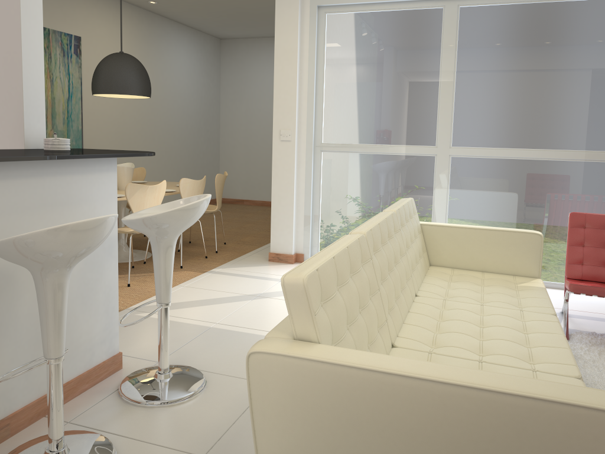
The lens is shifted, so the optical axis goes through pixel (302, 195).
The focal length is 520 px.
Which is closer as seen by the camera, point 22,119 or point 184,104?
point 22,119

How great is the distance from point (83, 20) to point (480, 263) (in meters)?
5.78

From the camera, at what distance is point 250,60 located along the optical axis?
9.97 m

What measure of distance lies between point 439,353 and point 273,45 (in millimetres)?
8458

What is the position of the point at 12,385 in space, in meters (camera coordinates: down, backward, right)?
(0.82, -2.26, -1.25)

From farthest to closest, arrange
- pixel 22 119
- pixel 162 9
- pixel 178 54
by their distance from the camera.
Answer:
pixel 178 54 > pixel 162 9 > pixel 22 119

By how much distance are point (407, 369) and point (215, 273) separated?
3908 millimetres

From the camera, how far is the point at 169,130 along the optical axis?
868 centimetres

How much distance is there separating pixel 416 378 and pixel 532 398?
0.86 feet

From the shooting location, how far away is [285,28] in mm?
5301

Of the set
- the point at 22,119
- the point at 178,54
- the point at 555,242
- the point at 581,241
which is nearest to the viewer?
the point at 22,119

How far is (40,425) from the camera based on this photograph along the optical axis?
2.35m

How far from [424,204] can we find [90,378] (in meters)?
3.48

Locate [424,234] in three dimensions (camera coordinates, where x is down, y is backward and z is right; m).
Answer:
(0.27, -3.68, 0.86)

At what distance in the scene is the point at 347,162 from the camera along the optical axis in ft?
17.6

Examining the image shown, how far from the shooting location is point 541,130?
476cm

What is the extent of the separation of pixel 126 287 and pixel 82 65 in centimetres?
356

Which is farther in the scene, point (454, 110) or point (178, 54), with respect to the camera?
point (178, 54)

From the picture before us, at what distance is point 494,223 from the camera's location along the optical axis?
4.96 metres

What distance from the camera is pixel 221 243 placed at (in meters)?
6.47

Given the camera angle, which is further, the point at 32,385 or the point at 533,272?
the point at 533,272

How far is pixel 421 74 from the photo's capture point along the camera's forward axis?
5.06m

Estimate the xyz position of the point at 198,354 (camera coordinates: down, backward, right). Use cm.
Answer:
(96, -315, -63)
